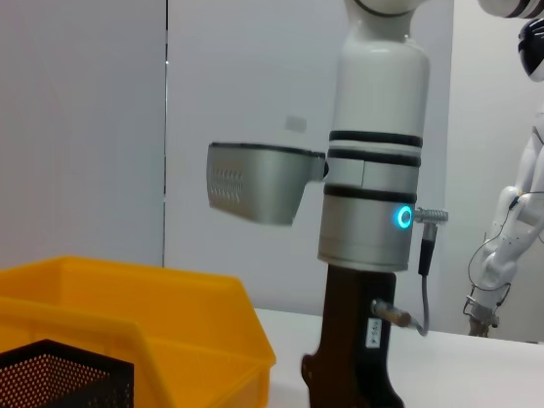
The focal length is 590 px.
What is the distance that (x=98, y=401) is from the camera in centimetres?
29.5

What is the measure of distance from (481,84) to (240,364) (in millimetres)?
2316

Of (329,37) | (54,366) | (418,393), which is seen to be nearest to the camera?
(54,366)

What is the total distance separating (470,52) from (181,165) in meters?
1.976

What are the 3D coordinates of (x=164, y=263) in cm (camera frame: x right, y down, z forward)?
(-16.5, 9.1, 91.2)

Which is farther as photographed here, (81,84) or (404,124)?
(81,84)

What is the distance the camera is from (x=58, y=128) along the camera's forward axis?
2.131 feet

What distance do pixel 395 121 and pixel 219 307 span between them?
216mm

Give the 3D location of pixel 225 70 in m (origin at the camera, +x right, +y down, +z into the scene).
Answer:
(-0.068, -0.194, 0.862)

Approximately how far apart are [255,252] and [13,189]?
14.97 inches

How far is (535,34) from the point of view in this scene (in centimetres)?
194.0

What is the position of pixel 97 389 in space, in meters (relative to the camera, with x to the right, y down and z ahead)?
(-0.086, 0.092, 0.294)

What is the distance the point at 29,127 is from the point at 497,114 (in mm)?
2260

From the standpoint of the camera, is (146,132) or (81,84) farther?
(146,132)

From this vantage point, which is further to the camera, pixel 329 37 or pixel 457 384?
pixel 329 37

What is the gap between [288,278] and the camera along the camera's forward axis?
869 mm

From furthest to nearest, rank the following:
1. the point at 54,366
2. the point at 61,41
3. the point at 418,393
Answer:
the point at 61,41 → the point at 418,393 → the point at 54,366

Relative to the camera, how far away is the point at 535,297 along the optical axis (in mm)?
2554

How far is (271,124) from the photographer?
855mm

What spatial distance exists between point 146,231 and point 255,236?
0.518ft

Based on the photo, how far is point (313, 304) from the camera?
86.3cm

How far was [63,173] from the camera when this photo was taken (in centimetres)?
66.4

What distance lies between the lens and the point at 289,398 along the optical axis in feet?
1.811
